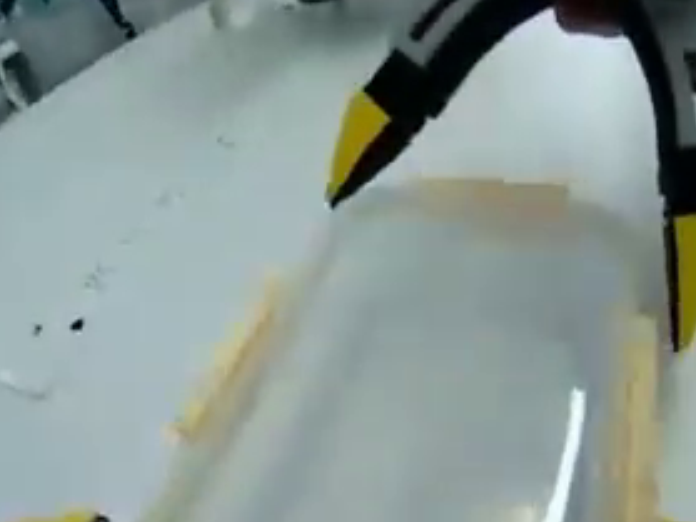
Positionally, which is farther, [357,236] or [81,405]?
[357,236]

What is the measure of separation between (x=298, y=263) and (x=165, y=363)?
0.090 meters

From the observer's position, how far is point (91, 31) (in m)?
2.354

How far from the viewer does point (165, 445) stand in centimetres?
21.5

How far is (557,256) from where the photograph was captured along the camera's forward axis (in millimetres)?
252

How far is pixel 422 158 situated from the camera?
0.354m

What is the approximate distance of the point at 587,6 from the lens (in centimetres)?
17.7

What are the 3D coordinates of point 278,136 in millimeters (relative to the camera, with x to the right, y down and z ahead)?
(-58, -103, 425)

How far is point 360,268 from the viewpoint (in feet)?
0.884

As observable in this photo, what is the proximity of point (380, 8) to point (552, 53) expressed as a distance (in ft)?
0.890

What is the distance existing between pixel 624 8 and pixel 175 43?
836 mm

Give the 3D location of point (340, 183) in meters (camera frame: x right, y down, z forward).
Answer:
(-0.003, -0.032, 0.218)

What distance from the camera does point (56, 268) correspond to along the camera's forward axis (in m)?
0.348

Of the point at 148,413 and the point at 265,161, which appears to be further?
the point at 265,161

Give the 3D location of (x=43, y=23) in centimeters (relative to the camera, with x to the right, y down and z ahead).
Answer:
(-159.9, -124.0, 222.0)

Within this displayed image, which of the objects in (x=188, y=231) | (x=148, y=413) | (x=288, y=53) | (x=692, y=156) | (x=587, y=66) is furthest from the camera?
(x=288, y=53)

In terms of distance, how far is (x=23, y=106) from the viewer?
2.364 m

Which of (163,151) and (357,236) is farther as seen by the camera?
(163,151)

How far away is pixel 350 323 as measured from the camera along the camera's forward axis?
240 millimetres

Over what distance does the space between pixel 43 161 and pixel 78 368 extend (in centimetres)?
38.6

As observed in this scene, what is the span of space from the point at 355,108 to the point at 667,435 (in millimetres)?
180

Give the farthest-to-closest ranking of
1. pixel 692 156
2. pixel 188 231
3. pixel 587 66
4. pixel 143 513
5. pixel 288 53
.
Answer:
1. pixel 288 53
2. pixel 587 66
3. pixel 188 231
4. pixel 143 513
5. pixel 692 156

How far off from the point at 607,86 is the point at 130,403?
432 mm
